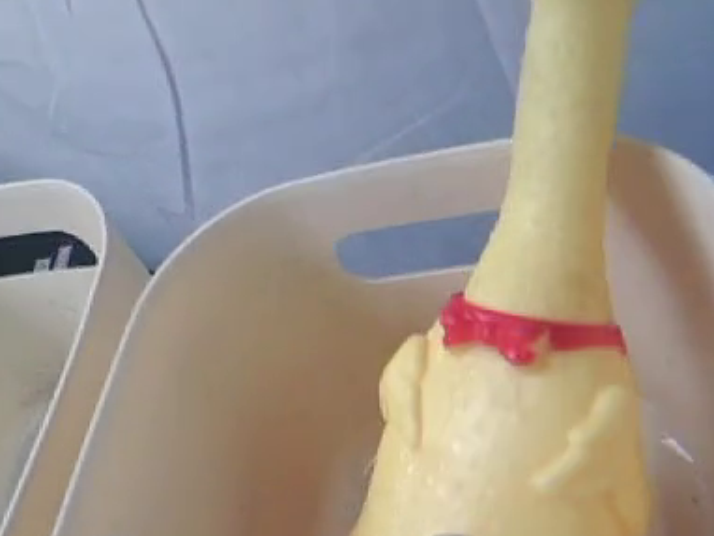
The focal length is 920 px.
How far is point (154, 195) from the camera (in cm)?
65.3
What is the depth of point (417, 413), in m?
0.260
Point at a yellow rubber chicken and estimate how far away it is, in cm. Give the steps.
Position in the image: (509, 447)
Opposite edges: (384, 375), (642, 445)
Size in pixels = √((642 - 384)² + (445 - 375)²) = 267 px
True size ≈ 7.3 cm
Distance = focal length · true size / size in pixels = 920 · 7.3 / 267 = 25.2 cm
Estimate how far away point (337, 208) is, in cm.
30.4
